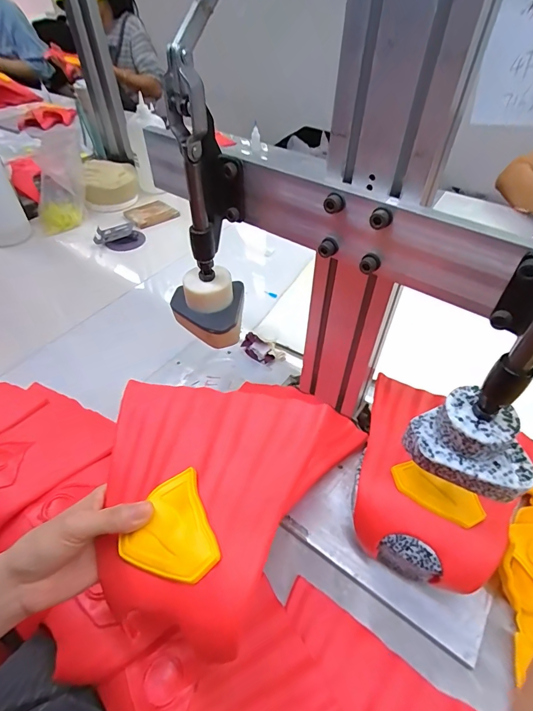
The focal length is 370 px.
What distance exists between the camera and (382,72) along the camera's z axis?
235mm

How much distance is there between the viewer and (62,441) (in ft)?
1.586

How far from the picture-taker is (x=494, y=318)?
257mm

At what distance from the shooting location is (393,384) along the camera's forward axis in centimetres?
46.5

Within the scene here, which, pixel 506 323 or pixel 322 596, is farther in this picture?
pixel 322 596

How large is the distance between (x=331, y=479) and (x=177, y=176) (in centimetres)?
38.9

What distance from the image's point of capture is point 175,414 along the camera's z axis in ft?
1.142

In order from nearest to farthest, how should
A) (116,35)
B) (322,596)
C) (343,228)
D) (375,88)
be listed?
(375,88)
(343,228)
(322,596)
(116,35)

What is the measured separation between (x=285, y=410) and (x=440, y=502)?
180 mm

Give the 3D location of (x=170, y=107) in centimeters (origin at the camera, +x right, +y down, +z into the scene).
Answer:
(-7.6, -19.6, 29.3)

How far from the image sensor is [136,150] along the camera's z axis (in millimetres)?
909

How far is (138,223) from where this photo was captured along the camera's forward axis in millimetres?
908

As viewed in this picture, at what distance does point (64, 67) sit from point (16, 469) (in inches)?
70.50

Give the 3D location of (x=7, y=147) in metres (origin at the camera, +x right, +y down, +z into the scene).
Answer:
(-0.783, -0.629, 1.130)

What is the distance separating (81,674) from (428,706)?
0.988 feet

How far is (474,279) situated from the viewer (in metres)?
0.260

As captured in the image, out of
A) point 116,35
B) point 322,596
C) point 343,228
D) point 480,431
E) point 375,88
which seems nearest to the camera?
point 375,88

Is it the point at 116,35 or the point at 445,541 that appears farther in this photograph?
the point at 116,35

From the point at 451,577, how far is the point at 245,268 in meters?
0.668

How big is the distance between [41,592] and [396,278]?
14.36 inches

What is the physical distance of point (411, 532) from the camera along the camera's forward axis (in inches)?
13.56

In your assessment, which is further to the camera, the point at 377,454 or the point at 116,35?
the point at 116,35

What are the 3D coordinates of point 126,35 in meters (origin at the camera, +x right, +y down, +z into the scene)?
(-0.600, -1.372, 1.591)
